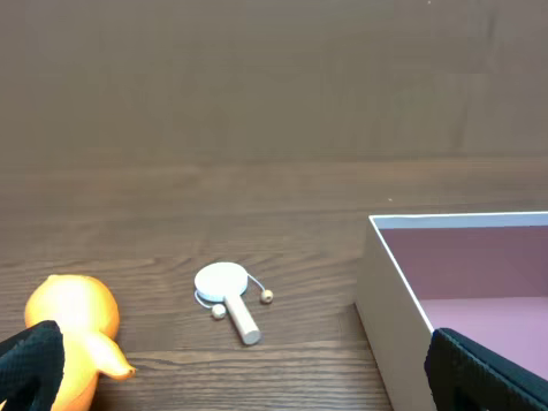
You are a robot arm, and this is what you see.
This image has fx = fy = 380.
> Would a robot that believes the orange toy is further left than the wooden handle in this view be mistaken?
no
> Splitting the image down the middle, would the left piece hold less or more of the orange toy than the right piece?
more
